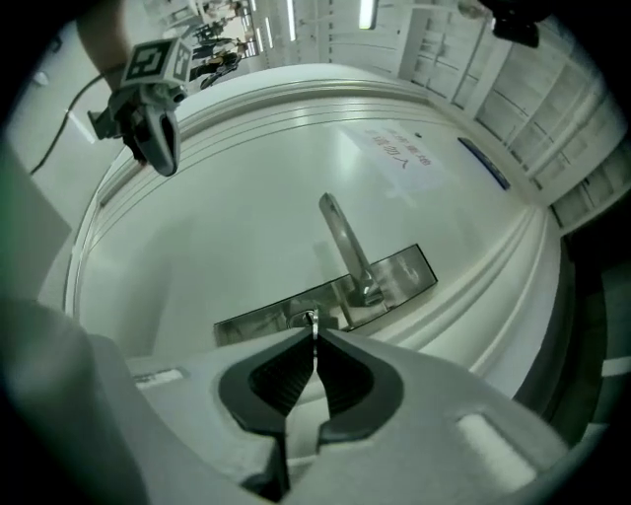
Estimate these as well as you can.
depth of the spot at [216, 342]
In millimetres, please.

160 millimetres

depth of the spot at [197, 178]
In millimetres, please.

289 millimetres

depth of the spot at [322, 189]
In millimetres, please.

253 millimetres

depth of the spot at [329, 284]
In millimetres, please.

187 millimetres

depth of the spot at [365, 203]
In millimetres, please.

241 millimetres

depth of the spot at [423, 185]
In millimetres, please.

260 millimetres

